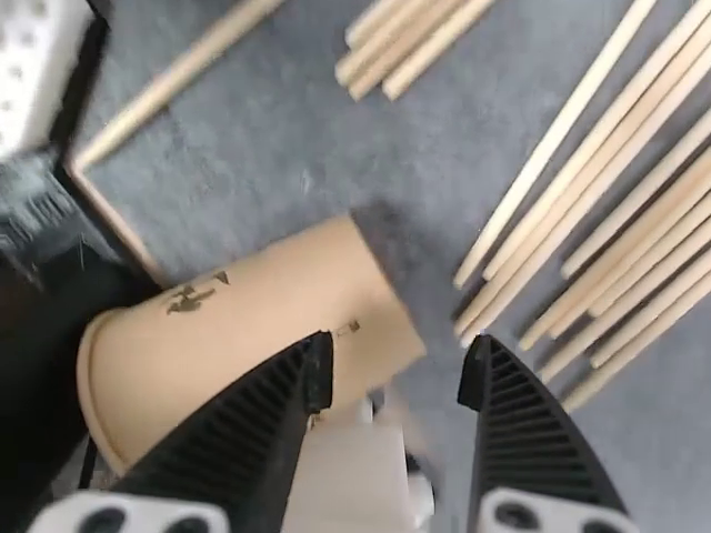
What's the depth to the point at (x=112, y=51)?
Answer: 162 mm
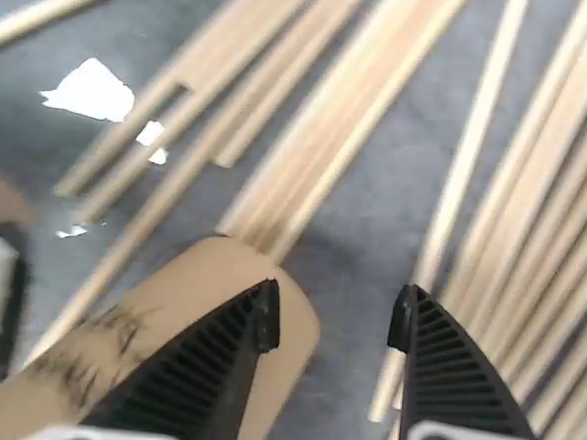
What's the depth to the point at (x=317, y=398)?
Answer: 177 mm
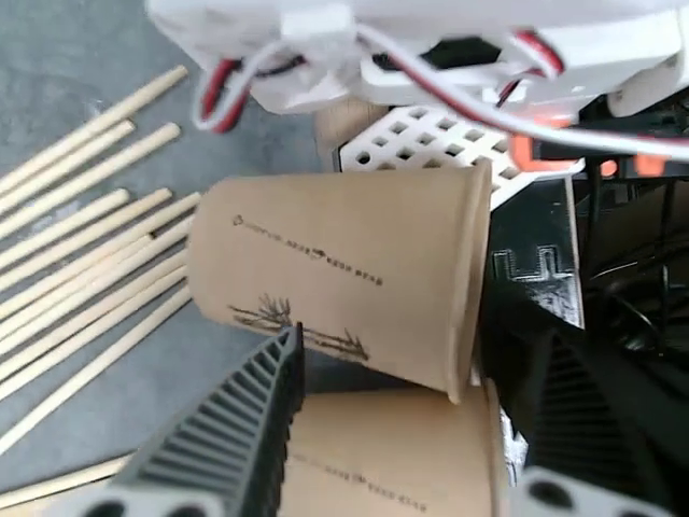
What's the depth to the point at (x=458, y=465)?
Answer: 135 mm
